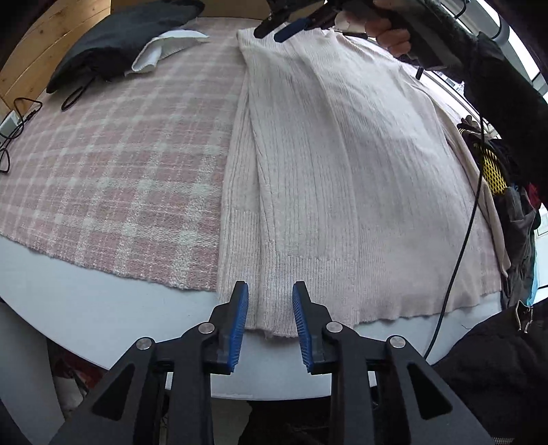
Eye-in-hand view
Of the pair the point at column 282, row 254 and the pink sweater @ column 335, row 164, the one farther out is the pink sweater @ column 335, row 164.
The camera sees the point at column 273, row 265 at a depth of 131 millimetres.
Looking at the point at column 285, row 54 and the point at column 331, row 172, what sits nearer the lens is the point at column 331, row 172.
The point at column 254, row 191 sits 148 millimetres from the camera.
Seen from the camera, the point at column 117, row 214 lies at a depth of 125 millimetres.
